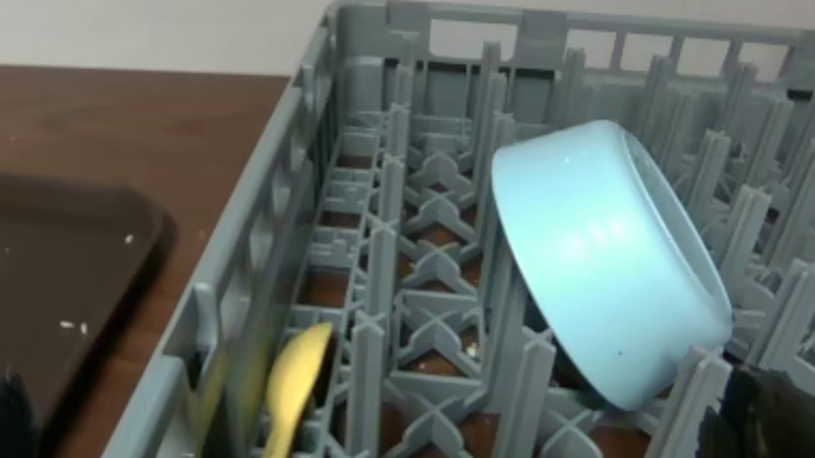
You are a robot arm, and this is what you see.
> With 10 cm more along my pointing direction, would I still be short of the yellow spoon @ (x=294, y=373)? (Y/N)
Y.
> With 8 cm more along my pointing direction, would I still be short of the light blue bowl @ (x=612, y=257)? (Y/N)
Y.
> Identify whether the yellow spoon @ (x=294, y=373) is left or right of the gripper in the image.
Hmm, left.
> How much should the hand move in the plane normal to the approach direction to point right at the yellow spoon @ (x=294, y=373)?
The sideways and vertical offset from the gripper's axis to the yellow spoon @ (x=294, y=373) is 2.8 cm to the left and 11.9 cm down.
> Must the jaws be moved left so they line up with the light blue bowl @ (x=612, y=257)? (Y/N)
N.
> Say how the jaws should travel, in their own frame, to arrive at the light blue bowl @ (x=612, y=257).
It's 8.6 cm to the right, 5.3 cm down and 13.4 cm forward.
